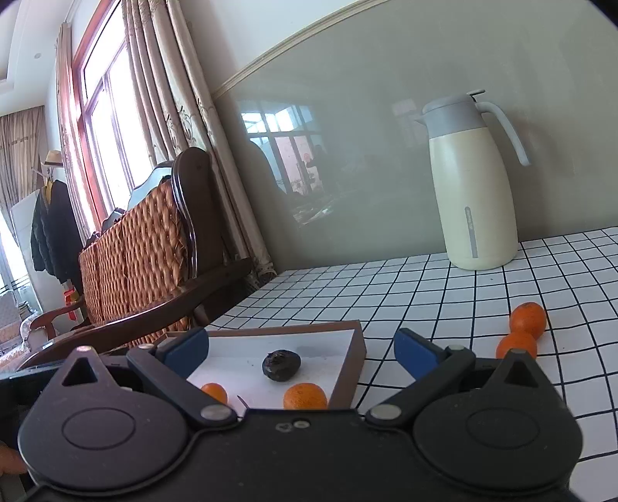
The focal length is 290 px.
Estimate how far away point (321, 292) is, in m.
0.549
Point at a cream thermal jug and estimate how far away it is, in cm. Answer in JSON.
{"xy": [471, 182], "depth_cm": 36.1}
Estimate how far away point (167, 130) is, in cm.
76.6
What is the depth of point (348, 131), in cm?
57.4
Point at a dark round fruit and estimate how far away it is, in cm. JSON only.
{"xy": [280, 365], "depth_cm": 30.8}
